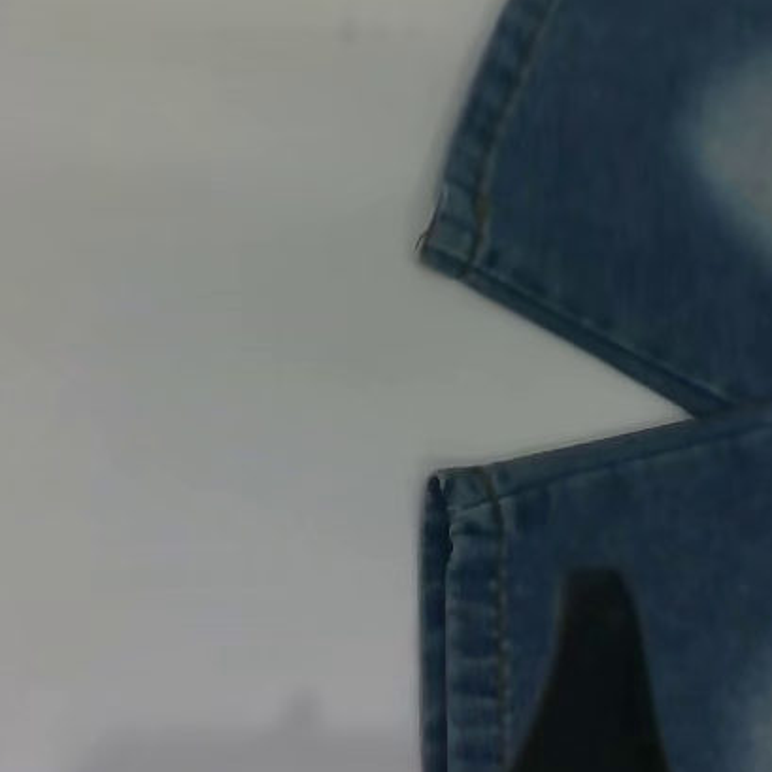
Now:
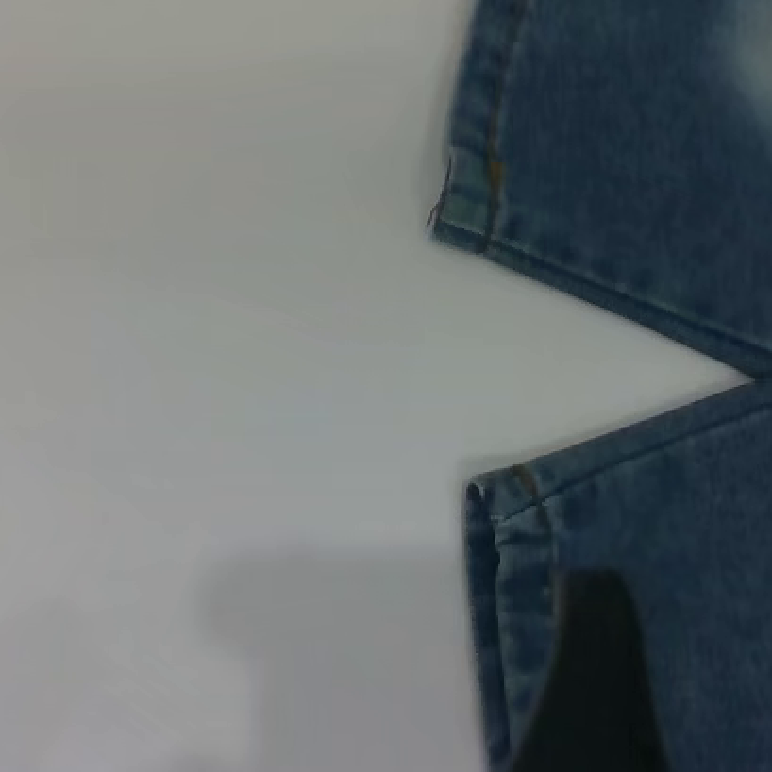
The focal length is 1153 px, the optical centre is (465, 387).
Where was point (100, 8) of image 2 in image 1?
[128, 26]
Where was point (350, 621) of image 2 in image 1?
[295, 604]
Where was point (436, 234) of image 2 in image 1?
[422, 256]
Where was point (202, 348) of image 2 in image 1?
[184, 336]
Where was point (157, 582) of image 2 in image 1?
[112, 545]
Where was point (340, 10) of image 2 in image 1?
[349, 59]
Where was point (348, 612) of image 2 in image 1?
[294, 595]
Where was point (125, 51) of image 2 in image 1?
[146, 66]
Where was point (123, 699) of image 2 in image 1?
[65, 650]
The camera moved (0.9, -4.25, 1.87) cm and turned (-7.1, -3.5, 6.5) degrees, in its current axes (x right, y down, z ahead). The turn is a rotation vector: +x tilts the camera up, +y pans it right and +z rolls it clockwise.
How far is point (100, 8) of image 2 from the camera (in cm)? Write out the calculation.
Same point in image 1: (128, 26)
Lens distortion: small
Without the rotation = (128, 26) rotated by (7.1, 3.5, -6.5) degrees = (142, -91)
Disparity in y = -91 - 8 = -99 px
Pixels from centre = -91 - 387 = -478 px
Depth = (focal length * move down - pixels from centre * move ahead) / disparity = (1153 * (-4.25) - (-478) * 1.87) / (-99) = (-4900.25 - (-893.86)) / (-99) = -4006.39 / (-99) = 40.5 cm
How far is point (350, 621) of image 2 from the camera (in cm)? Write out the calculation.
Same point in image 1: (295, 604)
Lens distortion: small
Without the rotation = (295, 604) rotated by (7.1, 3.5, -6.5) degrees = (386, 471)
Disparity in y = 471 - 621 = -150 px
Pixels from centre = 471 - 387 = 84 px
Depth = (focal length * move down - pixels from centre * move ahead) / disparity = (1153 * (-4.25) - 84 * 1.87) / (-150) = (-4900.25 - 157.08) / (-150) = -5057.33 / (-150) = 33.7 cm
